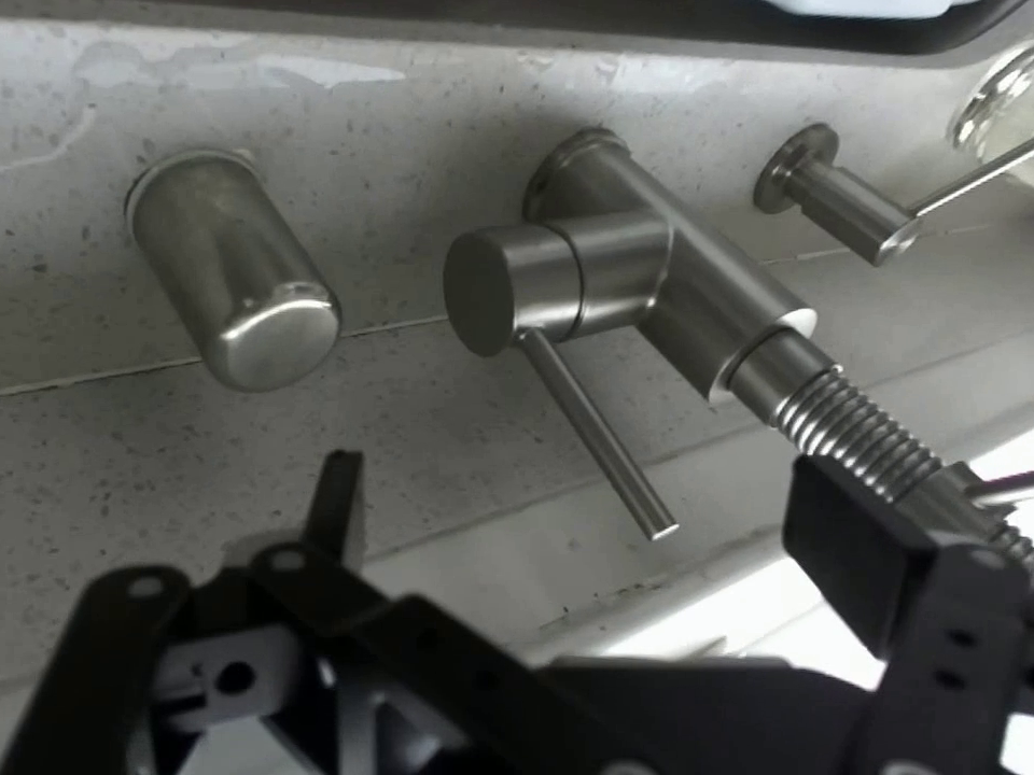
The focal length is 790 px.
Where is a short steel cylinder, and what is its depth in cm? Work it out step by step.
Location: (235, 269)
Endpoints: (171, 157), (298, 380)
Apparent span = sqrt((298 - 171)**2 + (380 - 157)**2) = 257 px
Actual span ~ 7.7 cm
Depth = focal length * actual span / apparent span = 790 * 7.7 / 257 = 23.7 cm
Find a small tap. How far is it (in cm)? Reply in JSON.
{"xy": [838, 194], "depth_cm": 40.1}
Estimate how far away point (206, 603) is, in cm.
11.2
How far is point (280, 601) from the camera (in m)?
0.10
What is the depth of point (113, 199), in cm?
23.8
